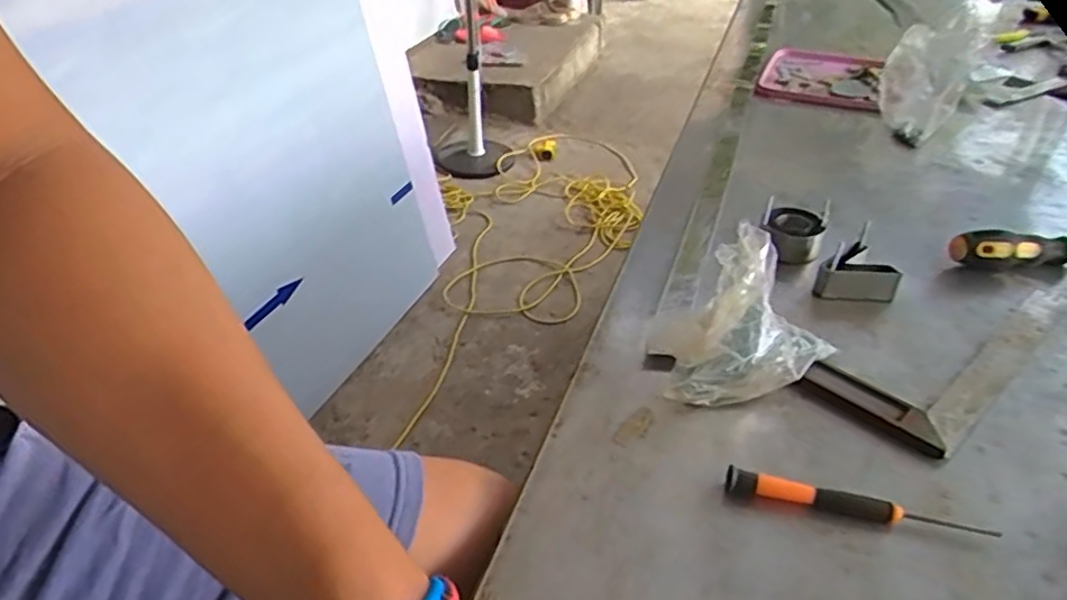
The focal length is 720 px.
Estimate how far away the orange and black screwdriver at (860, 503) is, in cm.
41.6
